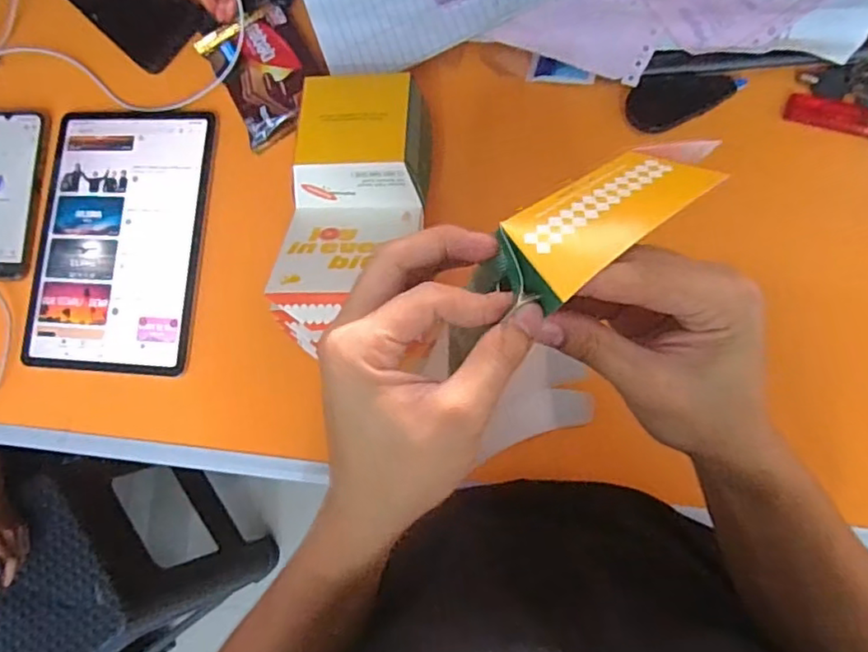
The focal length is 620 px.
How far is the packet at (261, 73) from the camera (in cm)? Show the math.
Edges: (220, 24), (282, 138)
Physical size ≈ 12.1 cm
Size in pixels = √((282 − 220)² + (138 − 24)²) = 130 px
Distance = focal length × physical size / size in pixels = 620 × 12.1 / 130 = 57.7 cm
